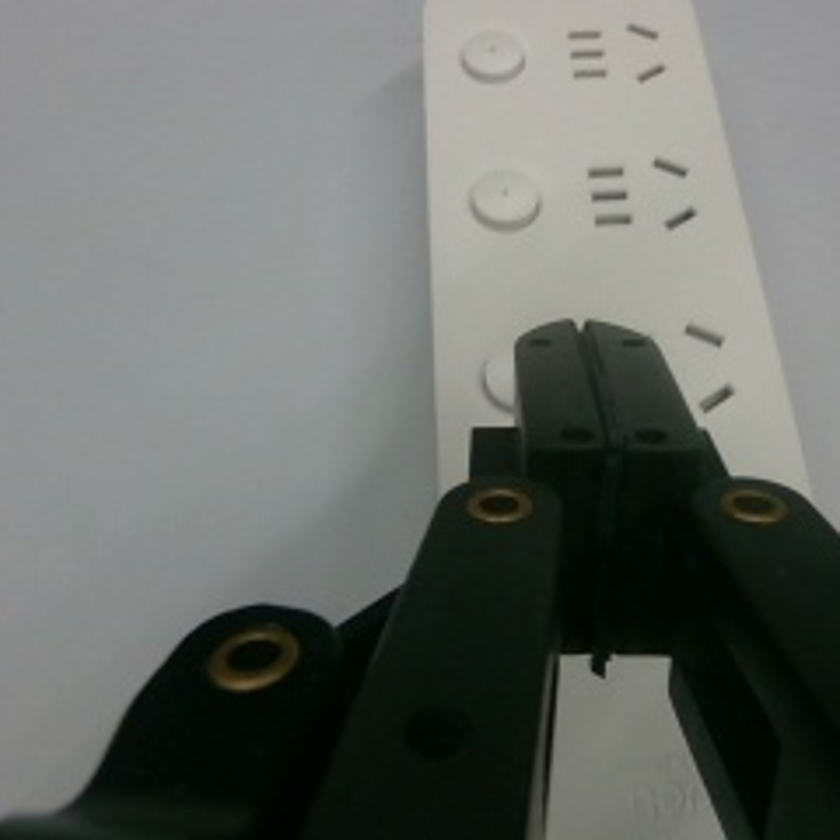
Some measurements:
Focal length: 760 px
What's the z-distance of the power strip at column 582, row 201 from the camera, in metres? 0.166
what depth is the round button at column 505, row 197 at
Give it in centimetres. 16.4
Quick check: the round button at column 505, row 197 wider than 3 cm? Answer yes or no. No.
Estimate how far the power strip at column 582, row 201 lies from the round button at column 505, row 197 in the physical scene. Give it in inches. 0.7
